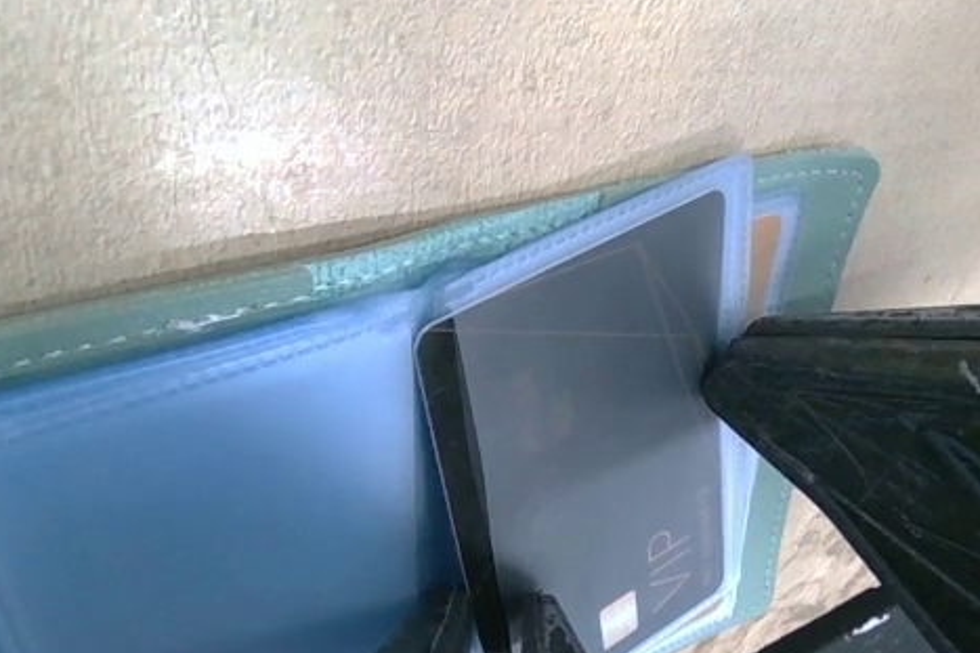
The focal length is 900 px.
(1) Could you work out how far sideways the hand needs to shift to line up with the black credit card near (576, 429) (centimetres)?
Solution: 1.3cm to the right
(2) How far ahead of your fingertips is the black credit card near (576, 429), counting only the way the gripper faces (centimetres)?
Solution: Approximately 1.6cm
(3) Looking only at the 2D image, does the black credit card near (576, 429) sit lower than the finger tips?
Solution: No
